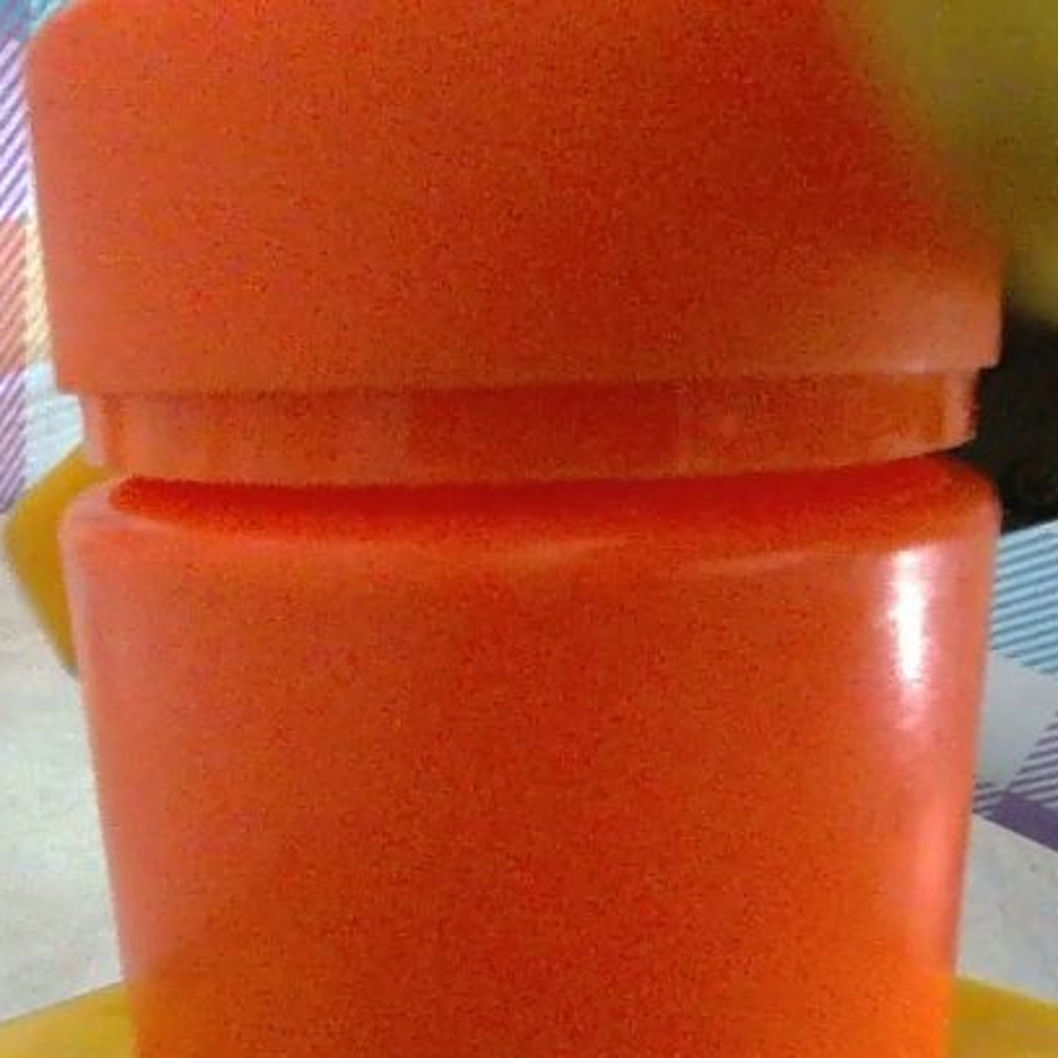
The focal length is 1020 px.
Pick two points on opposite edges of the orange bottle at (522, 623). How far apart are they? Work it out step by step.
True size: about 4.9 cm
Opposite edges: (74, 623), (983, 623)
Apparent size = 983 - 74 = 909 px
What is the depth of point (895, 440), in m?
0.051
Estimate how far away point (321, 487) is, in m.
0.049
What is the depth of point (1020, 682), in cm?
67.3
